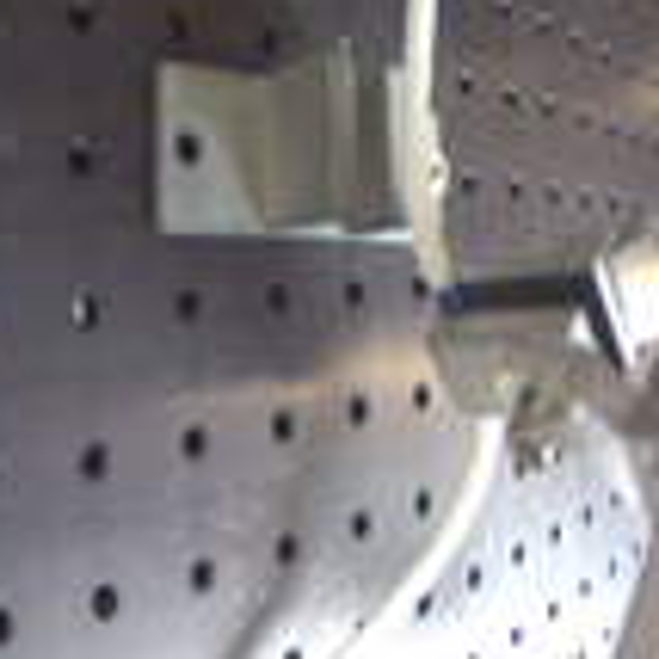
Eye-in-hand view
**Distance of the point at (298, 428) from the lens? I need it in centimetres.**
~16 cm

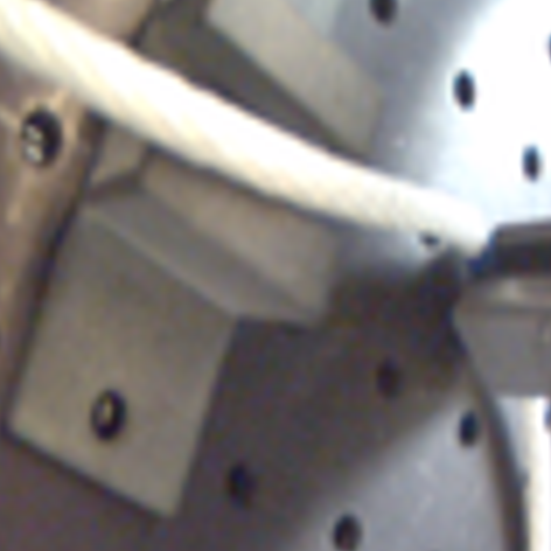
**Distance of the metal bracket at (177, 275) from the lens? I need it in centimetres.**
~11 cm

